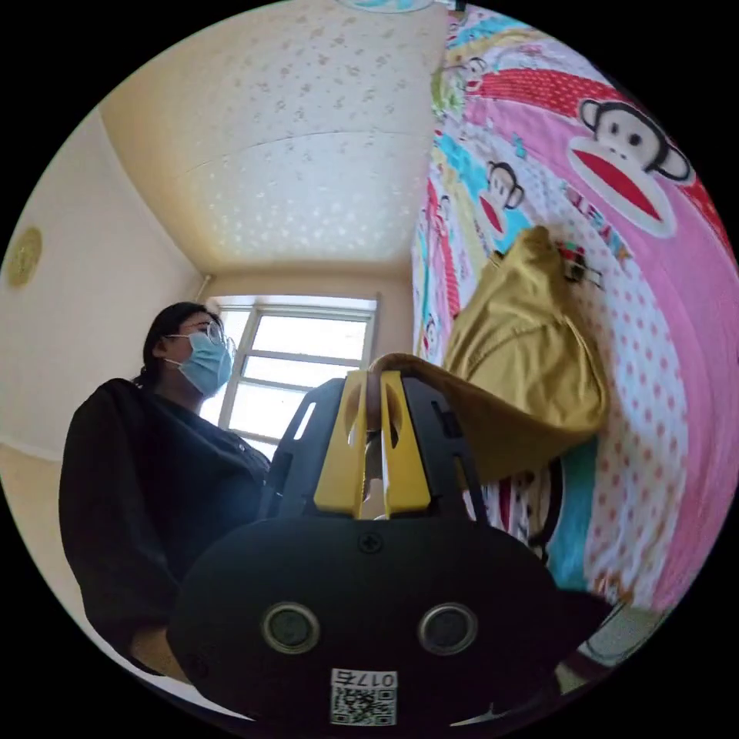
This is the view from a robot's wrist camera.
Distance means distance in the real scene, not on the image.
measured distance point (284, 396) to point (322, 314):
0.96 m
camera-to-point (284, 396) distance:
2.07 m
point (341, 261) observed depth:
1.92 m
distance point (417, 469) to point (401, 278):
2.24 m
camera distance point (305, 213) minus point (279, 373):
-0.76 m
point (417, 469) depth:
0.07 m
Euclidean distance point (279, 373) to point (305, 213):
1.55 m
